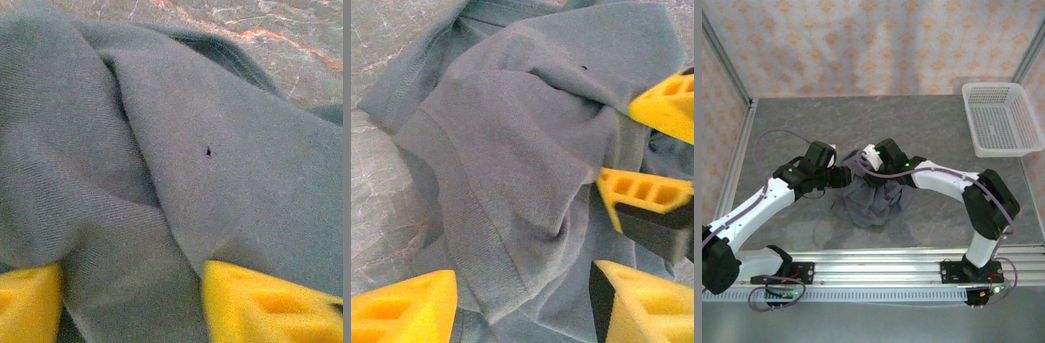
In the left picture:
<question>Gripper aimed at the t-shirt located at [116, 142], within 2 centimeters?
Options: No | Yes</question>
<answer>No</answer>
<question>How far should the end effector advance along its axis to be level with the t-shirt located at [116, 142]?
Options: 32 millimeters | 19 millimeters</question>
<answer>19 millimeters</answer>
